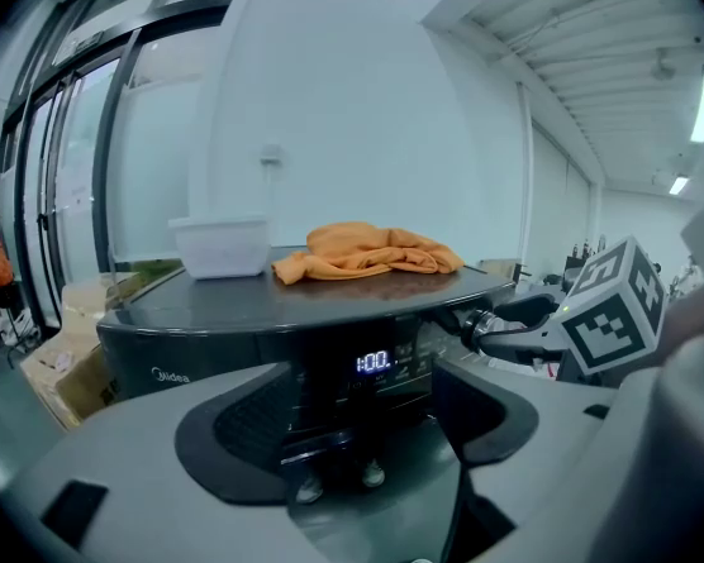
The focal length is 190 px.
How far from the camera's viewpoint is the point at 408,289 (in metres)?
0.245

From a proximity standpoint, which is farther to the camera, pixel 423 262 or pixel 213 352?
pixel 423 262

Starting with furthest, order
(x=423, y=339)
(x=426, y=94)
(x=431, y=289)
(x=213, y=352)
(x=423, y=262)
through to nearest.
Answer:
1. (x=426, y=94)
2. (x=423, y=262)
3. (x=431, y=289)
4. (x=423, y=339)
5. (x=213, y=352)

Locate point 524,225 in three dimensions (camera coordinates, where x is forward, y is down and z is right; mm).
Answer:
(1284, -477, 1537)

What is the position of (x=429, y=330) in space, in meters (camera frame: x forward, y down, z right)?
(0.202, 0.057, 0.086)

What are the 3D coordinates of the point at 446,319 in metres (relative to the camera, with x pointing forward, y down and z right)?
(0.208, 0.046, 0.109)

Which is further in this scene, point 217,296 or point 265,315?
point 217,296

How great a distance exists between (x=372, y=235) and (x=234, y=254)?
0.735ft

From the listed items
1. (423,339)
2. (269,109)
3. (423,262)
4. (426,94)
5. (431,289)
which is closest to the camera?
(423,339)

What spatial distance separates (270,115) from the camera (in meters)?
0.657

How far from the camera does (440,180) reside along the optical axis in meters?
0.963

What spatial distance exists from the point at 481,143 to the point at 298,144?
1207 millimetres

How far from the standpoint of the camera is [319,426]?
0.191 metres

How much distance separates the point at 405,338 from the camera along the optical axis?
193 millimetres

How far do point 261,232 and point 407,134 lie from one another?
1.000m

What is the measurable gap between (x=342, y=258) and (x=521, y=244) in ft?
6.170

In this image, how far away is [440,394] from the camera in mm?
76

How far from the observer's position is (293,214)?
0.832 metres

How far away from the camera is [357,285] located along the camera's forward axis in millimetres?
259

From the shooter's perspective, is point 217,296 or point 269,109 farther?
point 269,109

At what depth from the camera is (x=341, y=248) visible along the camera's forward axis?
31.3 centimetres

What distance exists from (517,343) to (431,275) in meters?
0.174

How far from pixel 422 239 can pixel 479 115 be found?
1419mm
